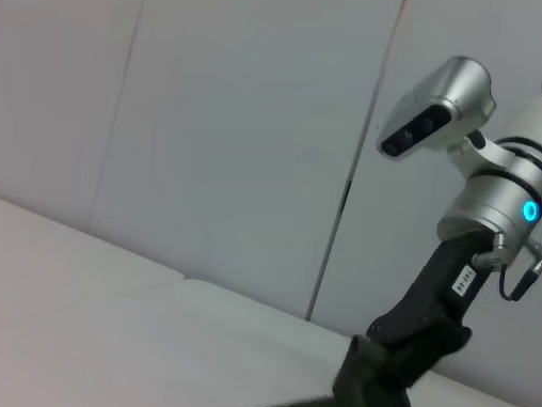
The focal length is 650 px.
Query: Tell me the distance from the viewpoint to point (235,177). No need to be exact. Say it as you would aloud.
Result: Eighty-five centimetres.
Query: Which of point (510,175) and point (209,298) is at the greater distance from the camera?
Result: Point (209,298).
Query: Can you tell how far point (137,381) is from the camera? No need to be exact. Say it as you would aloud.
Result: Fifty-three centimetres.
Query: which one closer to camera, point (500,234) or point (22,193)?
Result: Point (500,234).
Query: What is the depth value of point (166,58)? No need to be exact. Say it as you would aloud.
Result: Eighty-eight centimetres.
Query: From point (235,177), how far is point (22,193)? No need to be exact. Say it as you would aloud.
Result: Thirty-five centimetres.
